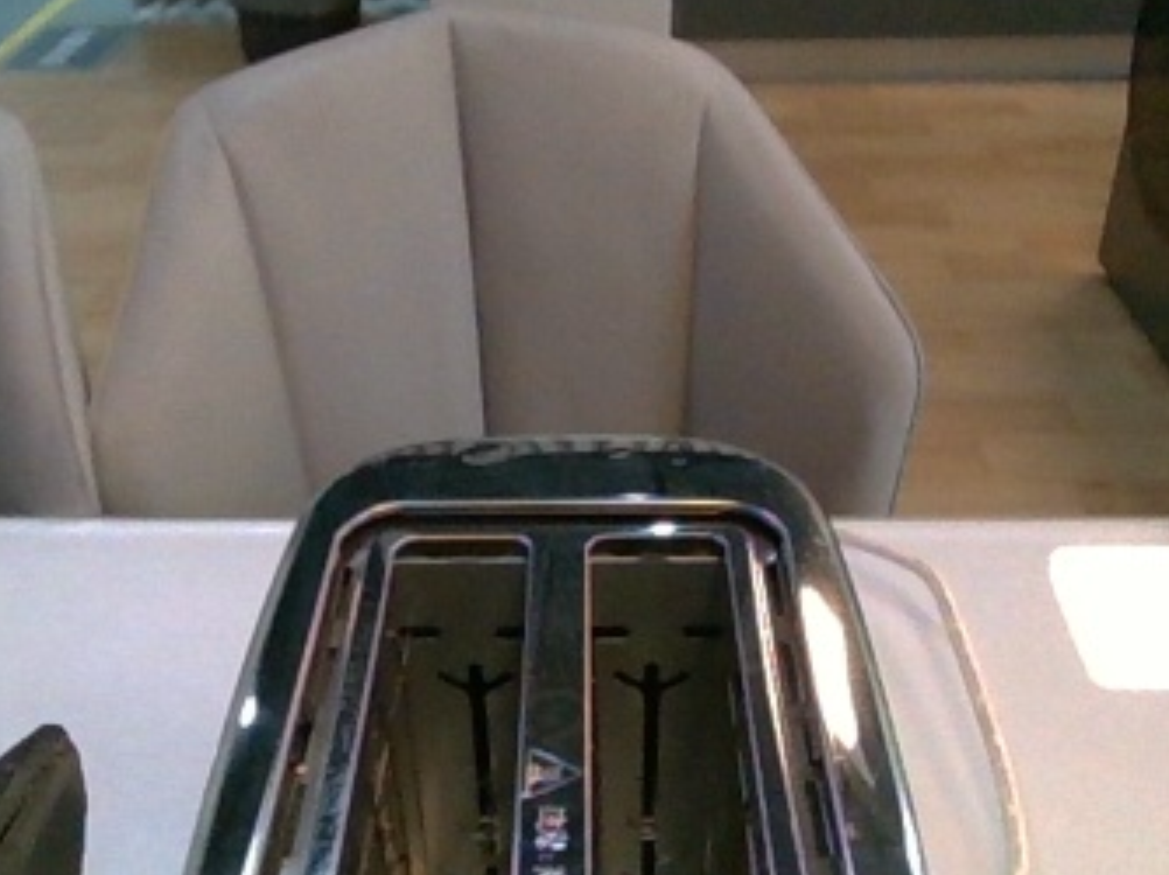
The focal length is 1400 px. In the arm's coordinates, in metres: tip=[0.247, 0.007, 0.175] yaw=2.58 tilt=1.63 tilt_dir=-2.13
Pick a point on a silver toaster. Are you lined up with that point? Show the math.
Silver toaster: pixel (558, 813)
Going straight down, the gripper lands: below the picture
Offset right in the picture ≈ -0.009 m
Offset up in the picture ≈ 0.148 m
Picture right, in the arm's axes = (cos(yaw), sin(yaw)) = (cos(2.58), sin(2.58)) = (-0.846, 0.533)
Picture up, in the arm's axes = (-sin(yaw), cos(yaw)) = (-0.533, -0.846)
Move = offset right · picture right + offset up · picture up = -0.009 · (-0.846, 0.533) + 0.148 · (-0.533, -0.846) = (-0.071, -0.130) m
Goal = tip + move = (0.247, 0.007) + (-0.071, -0.130) = (0.176, -0.123) m
Distance to move = √((-0.071)² + (-0.130)²) = 0.148 m
Lined up (within 0.02 m)? 0.148 ≥ 0.02, so no
